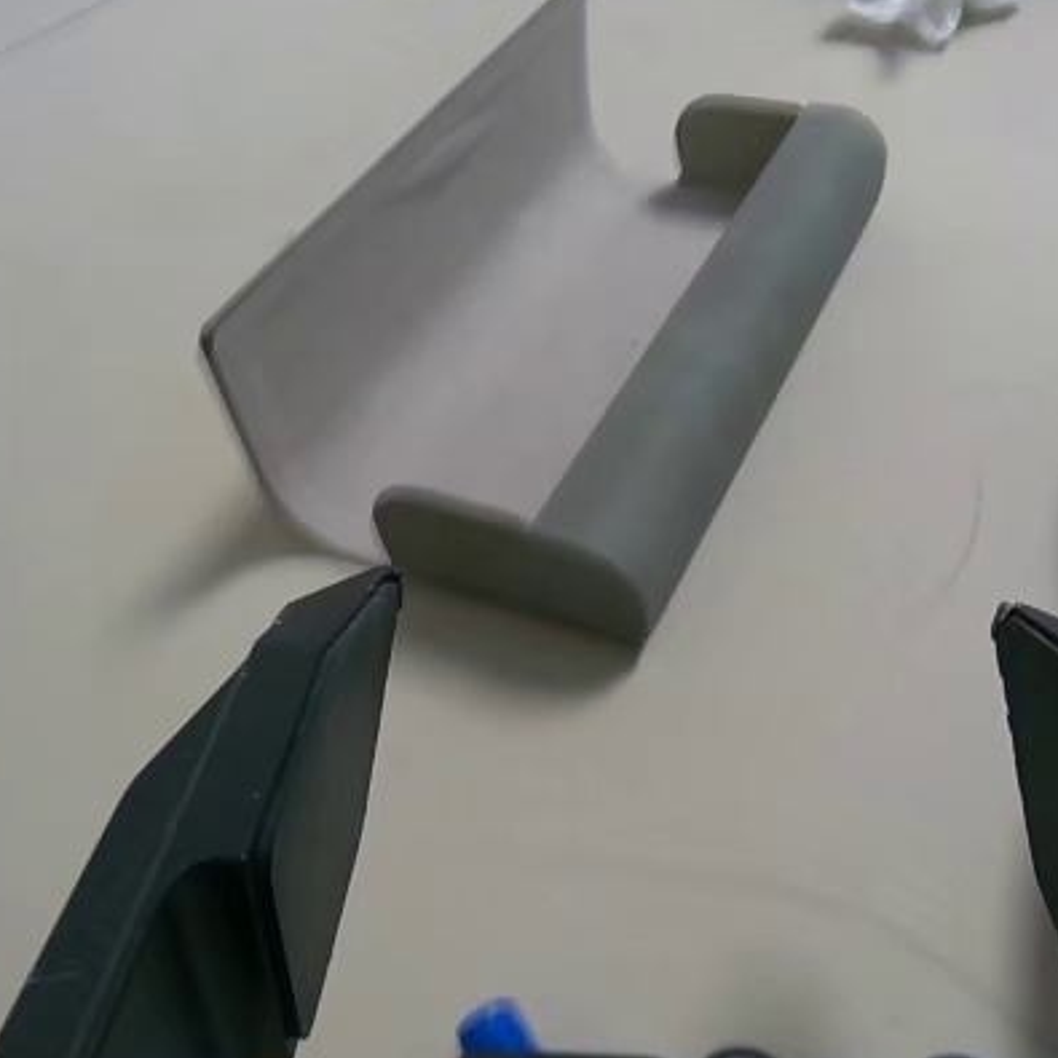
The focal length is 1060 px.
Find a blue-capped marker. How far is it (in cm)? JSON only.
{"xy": [494, 1032], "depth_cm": 14.6}
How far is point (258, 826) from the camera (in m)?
0.080
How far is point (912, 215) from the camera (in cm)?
28.4
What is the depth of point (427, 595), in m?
0.217
